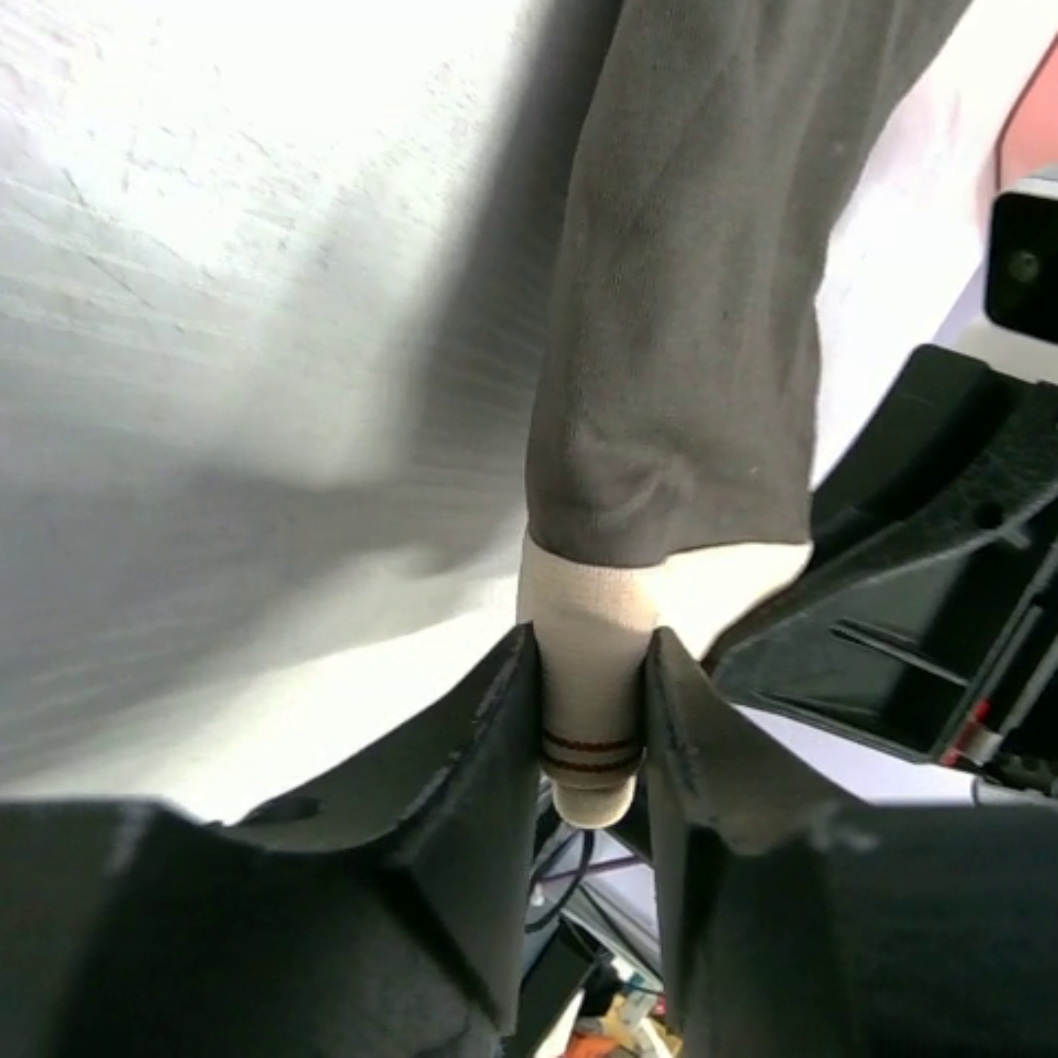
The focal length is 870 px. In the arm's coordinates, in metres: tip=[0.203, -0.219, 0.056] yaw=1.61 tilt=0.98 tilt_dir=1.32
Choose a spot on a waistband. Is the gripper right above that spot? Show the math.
Waistband: pixel (587, 651)
Going straight down, the gripper lands at: (410, 510)
Offset right in the image ≈ -0.007 m (measured parallel to the ground, though from here the point appears right of the landing spot)
Offset up in the image ≈ 0.017 m (measured parallel to the ground, though from here the point appears below the landing spot)
Image right, in the arm's axes = (cos(yaw), sin(yaw)) = (cos(1.61), sin(1.61)) = (-0.039, 0.999)
Image up, in the arm's axes = (-sin(yaw), cos(yaw)) = (-0.999, -0.039)
Move = offset right × image right + offset up × image up = -0.007 × (-0.039, 0.999) + 0.017 × (-0.999, -0.039) = (-0.017, -0.008) m
Goal = tip + move = (0.203, -0.219) + (-0.017, -0.008) = (0.186, -0.227) m
Distance to move = √((-0.017)² + (-0.008)²) = 0.019 m
Lined up (within 0.02 m)? 0.019 < 0.02, so yes
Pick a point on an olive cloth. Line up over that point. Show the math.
Olive cloth: pixel (675, 331)
Going straight down, the gripper lands at: (410, 510)
Offset right in the image ≈ 0.033 m
Offset up in the image ≈ 0.043 m
Image right, in the arm's axes = (cos(yaw), sin(yaw)) = (cos(1.61), sin(1.61)) = (-0.039, 0.999)
Image up, in the arm's axes = (-sin(yaw), cos(yaw)) = (-0.999, -0.039)
Move = offset right × image right + offset up × image up = 0.033 × (-0.039, 0.999) + 0.043 × (-0.999, -0.039) = (-0.044, 0.031) m
Goal = tip + move = (0.203, -0.219) + (-0.044, 0.031) = (0.159, -0.188) m
Distance to move = √((-0.044)² + 0.031²) = 0.054 m
Already lined up (within 0.02 m)? 0.054 ≥ 0.02, so no
